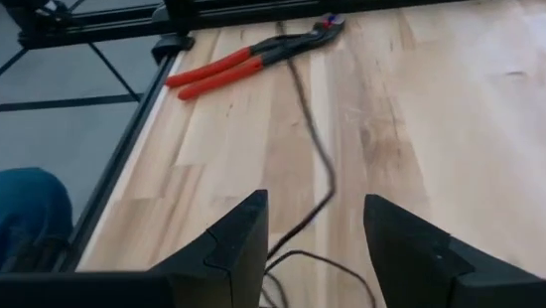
Q: depth of the spot at <4, 17>
(A) 457.7cm (B) 279.6cm
A: B
Q: Which is closer: the spot at <443, 167>, the spot at <455, 77>?
(A) the spot at <443, 167> (B) the spot at <455, 77>
A: A
Q: How much is the distance from the spot at <172, 191> to the spot at <4, 17>?
(A) 352.6cm (B) 762.5cm
A: A
